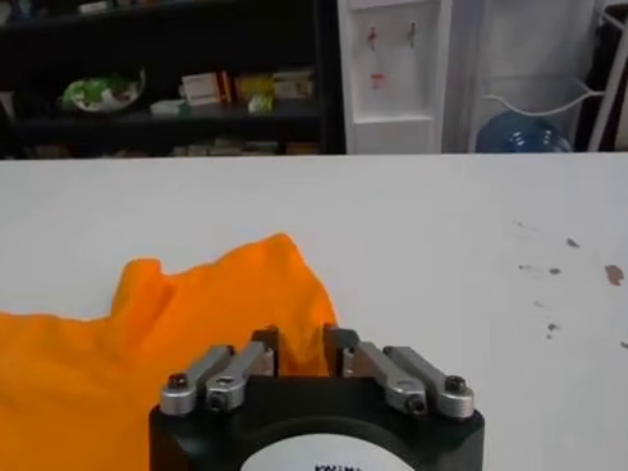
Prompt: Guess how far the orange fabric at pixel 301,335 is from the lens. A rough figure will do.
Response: 252 mm.

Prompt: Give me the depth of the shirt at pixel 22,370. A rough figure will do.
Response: 227 mm.

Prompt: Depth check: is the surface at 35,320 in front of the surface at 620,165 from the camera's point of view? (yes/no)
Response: Yes.

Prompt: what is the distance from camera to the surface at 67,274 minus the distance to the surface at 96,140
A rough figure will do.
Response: -1694 mm.

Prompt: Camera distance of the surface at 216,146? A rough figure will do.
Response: 1843 mm.

